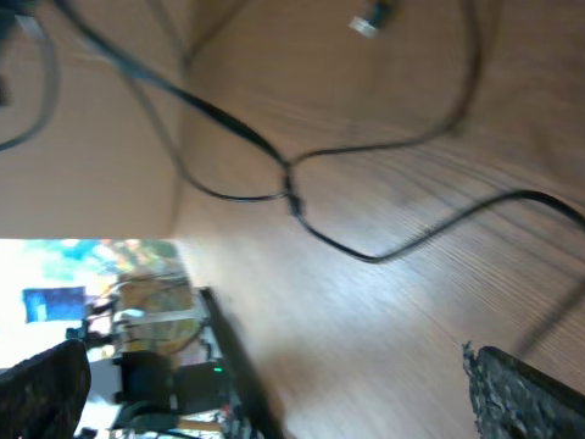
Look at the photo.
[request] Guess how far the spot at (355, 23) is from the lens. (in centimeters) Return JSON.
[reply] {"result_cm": 33.9}
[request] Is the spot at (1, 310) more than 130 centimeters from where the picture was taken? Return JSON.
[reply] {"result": true}
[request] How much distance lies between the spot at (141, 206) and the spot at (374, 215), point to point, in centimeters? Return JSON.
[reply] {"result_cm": 77.5}
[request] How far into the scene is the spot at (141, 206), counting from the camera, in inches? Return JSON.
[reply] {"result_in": 37.6}
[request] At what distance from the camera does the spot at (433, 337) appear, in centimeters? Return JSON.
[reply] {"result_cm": 25.9}
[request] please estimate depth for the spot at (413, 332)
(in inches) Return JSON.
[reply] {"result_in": 10.8}
